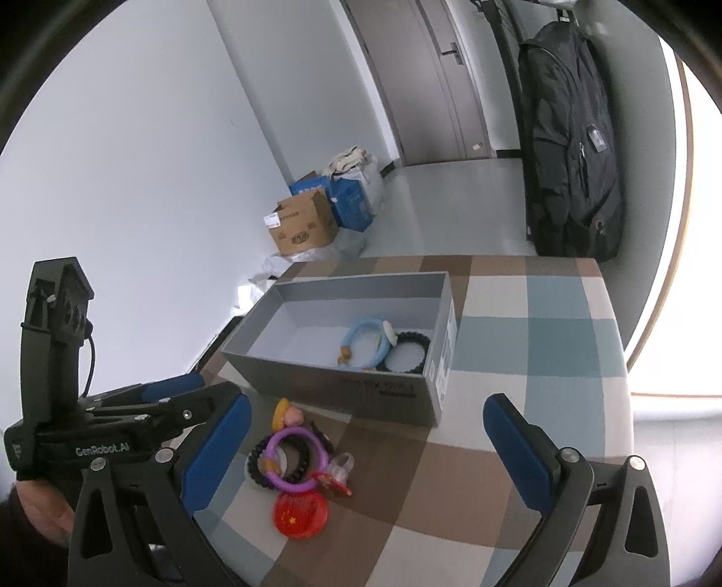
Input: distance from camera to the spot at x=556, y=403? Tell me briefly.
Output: The scene depth at the spot at x=556, y=403 is 0.155 m.
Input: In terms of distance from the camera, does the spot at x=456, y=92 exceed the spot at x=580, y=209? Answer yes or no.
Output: yes
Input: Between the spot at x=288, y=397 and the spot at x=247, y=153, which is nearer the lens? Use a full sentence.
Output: Comparing the spot at x=247, y=153 with the spot at x=288, y=397, the nearer to the camera is the spot at x=288, y=397.
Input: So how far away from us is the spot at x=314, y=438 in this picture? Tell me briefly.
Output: The spot at x=314, y=438 is at a depth of 0.188 m.
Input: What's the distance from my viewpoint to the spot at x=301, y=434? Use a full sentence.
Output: Along the camera's viewing axis, the spot at x=301, y=434 is 0.193 m out.
